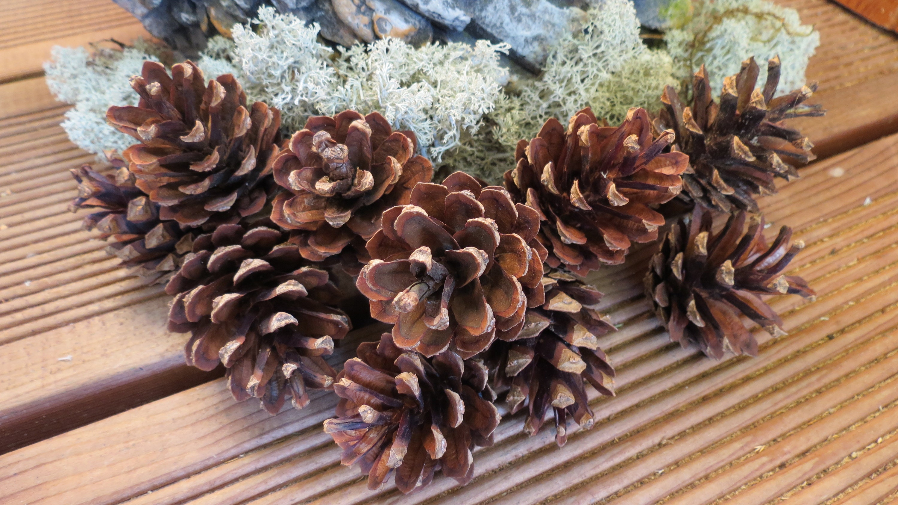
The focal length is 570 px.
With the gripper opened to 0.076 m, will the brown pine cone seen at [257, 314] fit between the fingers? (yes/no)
yes
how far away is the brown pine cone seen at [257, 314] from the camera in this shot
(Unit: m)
around 0.176 m
